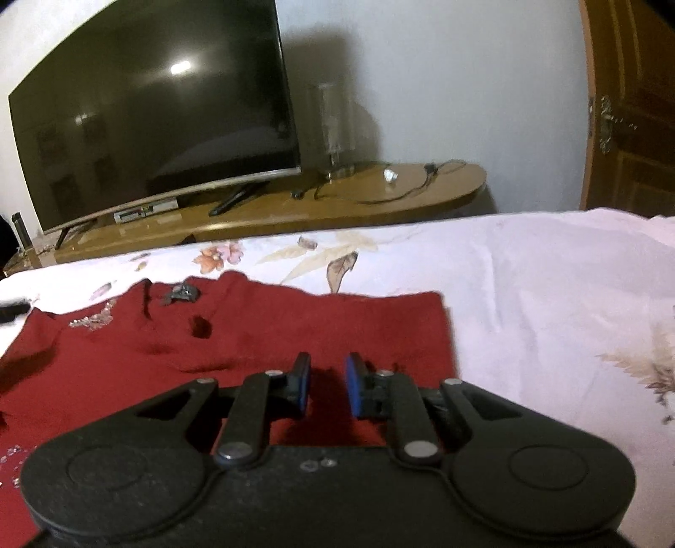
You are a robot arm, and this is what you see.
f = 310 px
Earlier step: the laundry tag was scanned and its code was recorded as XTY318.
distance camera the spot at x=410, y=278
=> Around 26.0 centimetres
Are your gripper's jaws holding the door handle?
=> No, they aren't.
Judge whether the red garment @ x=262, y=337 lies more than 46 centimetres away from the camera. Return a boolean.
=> False
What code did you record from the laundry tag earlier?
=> The laundry tag code I recorded was XTY318.
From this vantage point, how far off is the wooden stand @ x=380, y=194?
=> Around 69.9 centimetres
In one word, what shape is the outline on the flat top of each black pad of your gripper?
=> Oval
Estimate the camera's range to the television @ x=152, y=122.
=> Around 69.4 centimetres
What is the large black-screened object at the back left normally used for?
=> Watching shows and videos
